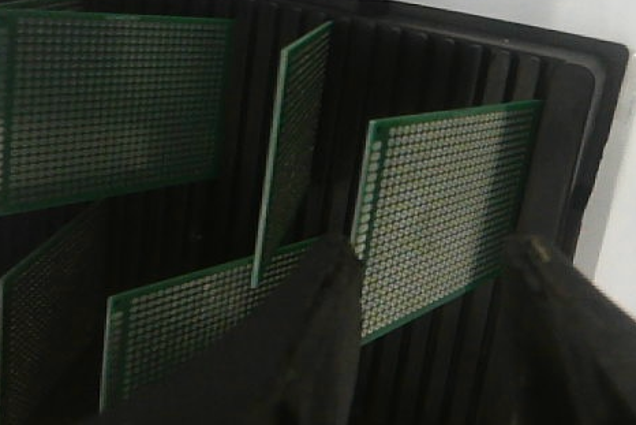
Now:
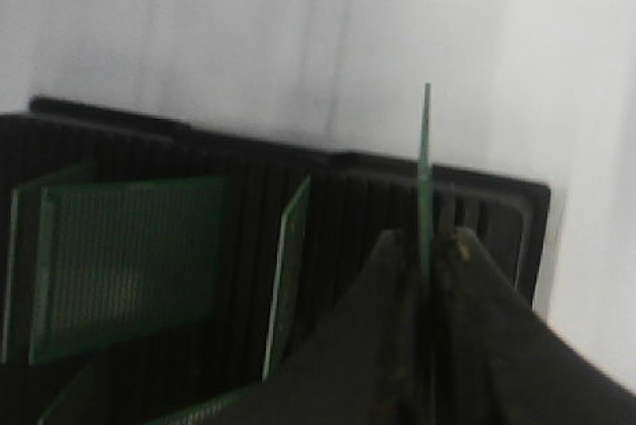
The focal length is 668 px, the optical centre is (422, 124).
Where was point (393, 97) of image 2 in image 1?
out of view
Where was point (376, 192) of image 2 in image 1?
[410, 43]
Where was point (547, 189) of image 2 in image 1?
[626, 52]
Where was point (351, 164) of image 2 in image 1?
[382, 13]
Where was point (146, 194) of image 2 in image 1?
[129, 27]
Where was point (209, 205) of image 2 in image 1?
[210, 51]
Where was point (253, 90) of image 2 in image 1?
out of view
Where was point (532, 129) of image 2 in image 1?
out of view
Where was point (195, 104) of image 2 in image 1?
out of view
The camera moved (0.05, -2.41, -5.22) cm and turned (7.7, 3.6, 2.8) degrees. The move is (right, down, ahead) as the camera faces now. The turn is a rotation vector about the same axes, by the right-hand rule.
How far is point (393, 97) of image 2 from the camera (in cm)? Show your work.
Same point in image 1: out of view, so can't triangulate
Depth ≈ 30.9 cm
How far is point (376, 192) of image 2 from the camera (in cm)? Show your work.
Same point in image 1: (410, 43)
Lens distortion: small
Without the rotation = (410, 43) rotated by (-7.7, -3.6, -2.8) degrees = (366, 135)
Disparity in y = 135 - 192 = -57 px
Pixels from centre = 135 - 124 = 11 px
Depth = (focal length * move down - pixels from centre * move ahead) / disparity = (668 * (-2.41) - 11 * (-5.22)) / (-57) = (-1609.88 - (-57.42)) / (-57) = -1552.46 / (-57) = 27.2 cm
